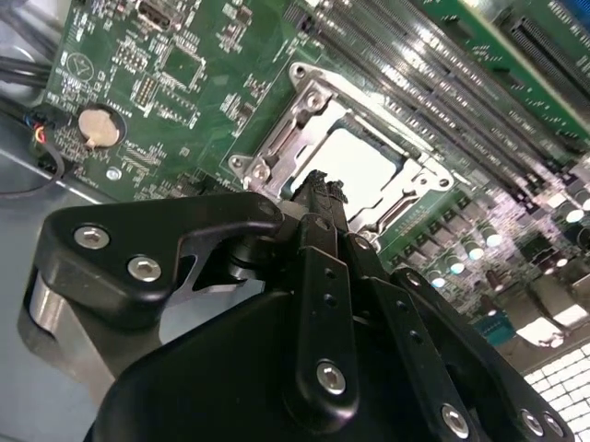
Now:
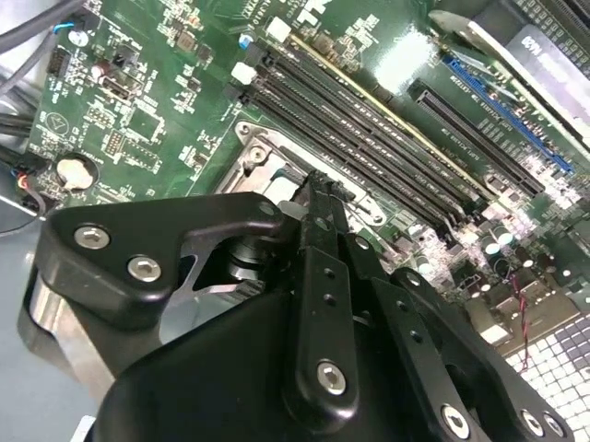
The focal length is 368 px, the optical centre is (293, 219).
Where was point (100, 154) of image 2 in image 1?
[128, 104]
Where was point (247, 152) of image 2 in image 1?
[302, 99]
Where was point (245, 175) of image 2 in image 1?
[298, 127]
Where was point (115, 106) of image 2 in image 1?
[150, 44]
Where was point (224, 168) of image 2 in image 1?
[272, 120]
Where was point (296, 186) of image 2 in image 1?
[356, 140]
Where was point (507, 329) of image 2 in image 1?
[586, 309]
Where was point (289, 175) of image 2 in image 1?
[349, 128]
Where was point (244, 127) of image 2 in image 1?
[299, 70]
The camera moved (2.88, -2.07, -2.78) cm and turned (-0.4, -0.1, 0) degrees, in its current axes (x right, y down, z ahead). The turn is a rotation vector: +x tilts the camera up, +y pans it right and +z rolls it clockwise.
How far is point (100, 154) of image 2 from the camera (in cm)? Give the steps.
Same point in image 1: (128, 104)
Lens distortion: small
Without the rotation = (128, 104) rotated by (0.4, 0.1, 0) degrees = (128, 101)
Disparity in y = 101 - 154 = -53 px
Pixels from centre = 101 - 219 = -118 px
Depth = (focal length × move down - pixels from centre × move ahead) / disparity = (368 × (-2.07) - (-118) × (-2.78)) / (-53) = (-761.76 - 328.04) / (-53) = -1089.8 / (-53) = 20.6 cm
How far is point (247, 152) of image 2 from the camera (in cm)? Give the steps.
Same point in image 1: (302, 99)
Lens distortion: small
Without the rotation = (302, 99) rotated by (0.4, 0.1, 0) degrees = (303, 96)
Disparity in x = 303 - 247 = 56 px
Pixels from centre = 303 - 293 = 10 px
Depth = (focal length × move right - pixels from centre × move ahead) / disparity = (368 × 2.88 - 10 × (-2.78)) / 56 = (1059.84 - (-27.8)) / 56 = 1087.64 / 56 = 19.4 cm
